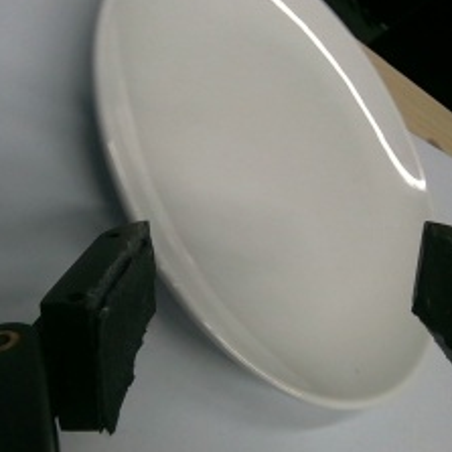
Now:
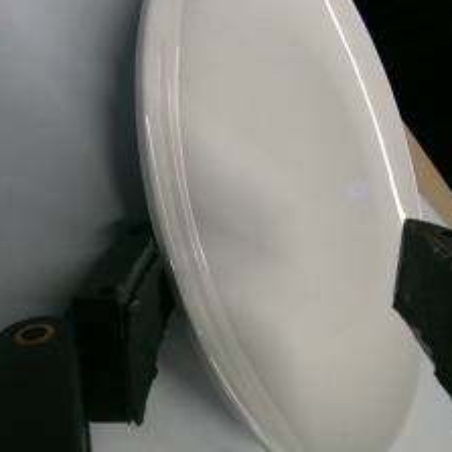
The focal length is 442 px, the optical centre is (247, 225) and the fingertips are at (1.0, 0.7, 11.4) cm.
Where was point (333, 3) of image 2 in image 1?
out of view
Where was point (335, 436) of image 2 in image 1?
[345, 375]
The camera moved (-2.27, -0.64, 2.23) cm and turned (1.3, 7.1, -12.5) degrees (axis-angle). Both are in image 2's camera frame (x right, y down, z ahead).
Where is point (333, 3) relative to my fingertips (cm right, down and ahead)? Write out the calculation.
Match in image 1: out of view, so can't triangulate
Depth by eye ≈ 20.8 cm
Right of the camera ≈ 4.1 cm
Down from the camera ≈ -10.6 cm
From the fingertips = (right, down, depth) − fingertips = (4.1, -10.6, 20.8) − (1.0, 0.7, 11.4) = (3.1, -11.3, 9.4) cm
Between the fingers? no
